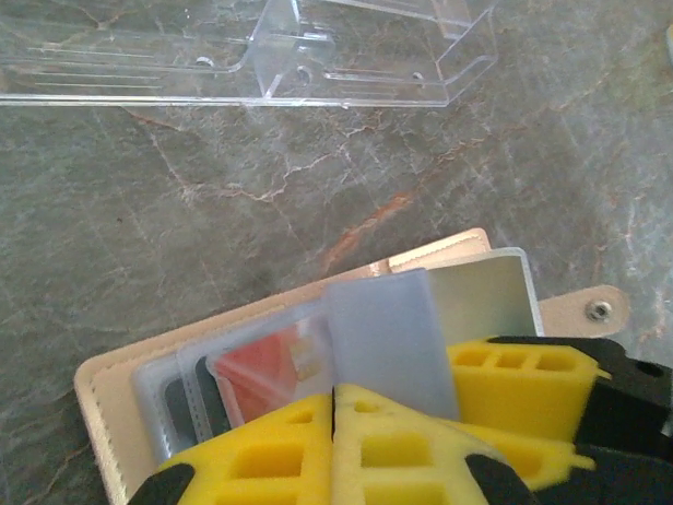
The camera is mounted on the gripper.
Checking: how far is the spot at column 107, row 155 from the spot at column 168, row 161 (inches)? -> 0.6 in
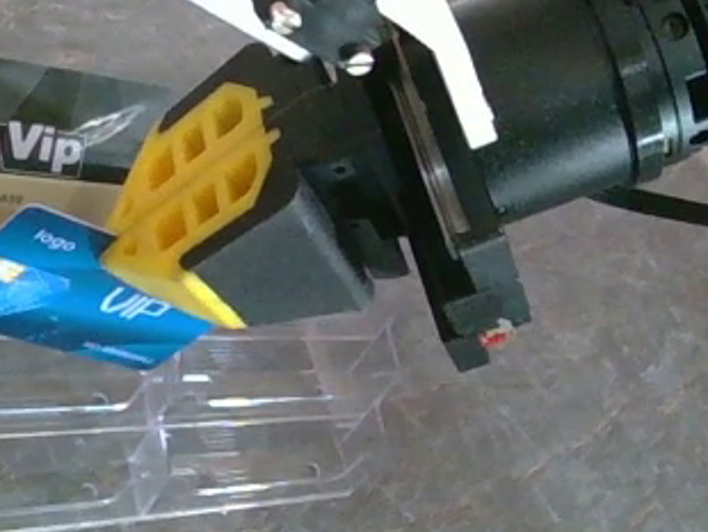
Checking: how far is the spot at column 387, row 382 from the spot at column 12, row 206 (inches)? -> 8.6 in
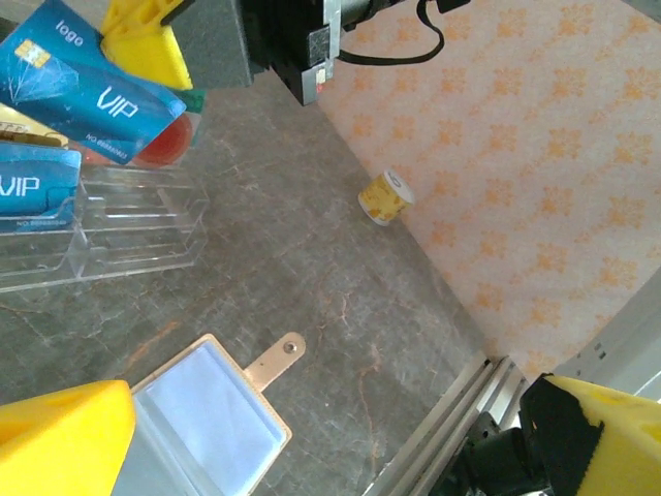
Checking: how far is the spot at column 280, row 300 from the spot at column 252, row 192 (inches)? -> 5.9 in
